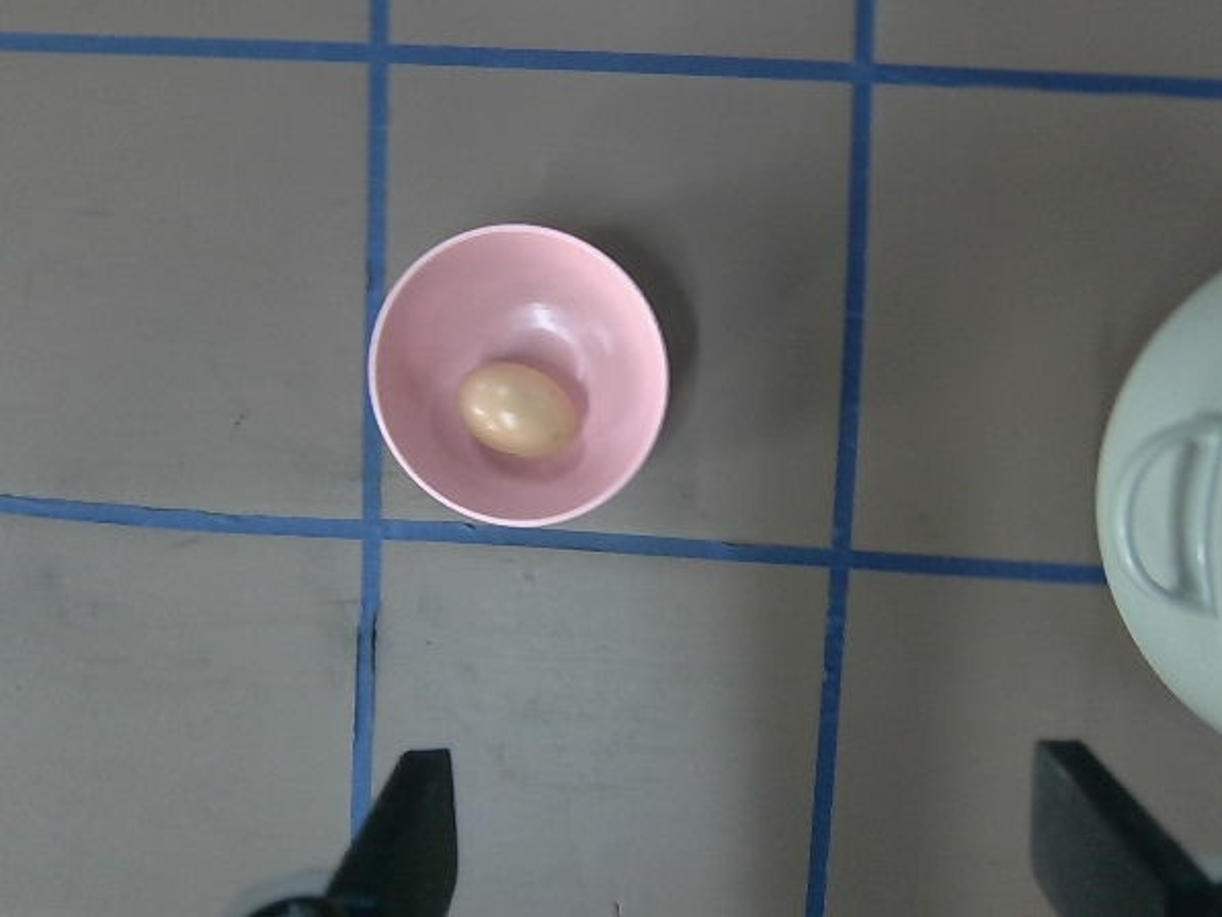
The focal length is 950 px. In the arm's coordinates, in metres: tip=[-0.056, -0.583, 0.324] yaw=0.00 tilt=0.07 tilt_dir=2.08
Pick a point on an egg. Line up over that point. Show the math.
Egg: pixel (515, 405)
Spot straight below the gripper: (708, 510)
Gap right in the image ≈ -0.091 m
Gap up in the image ≈ 0.056 m
Image right, in the arm's axes = (cos(yaw), sin(yaw)) = (cos(0.00), sin(0.00)) = (1.000, 0.000)
Image up, in the arm's axes = (-sin(yaw), cos(yaw)) = (0.000, 1.000)
Move = gap right × image right + gap up × image up = -0.091 × (1.000, 0.000) + 0.056 × (0.000, 1.000) = (-0.091, 0.056) m
Target = tip + move = (-0.056, -0.583) + (-0.091, 0.056) = (-0.147, -0.527) m
Distance to move = √((-0.091)² + 0.056²) = 0.107 m
Lined up before the move (within 0.02 m)? 0.107 ≥ 0.02, so no
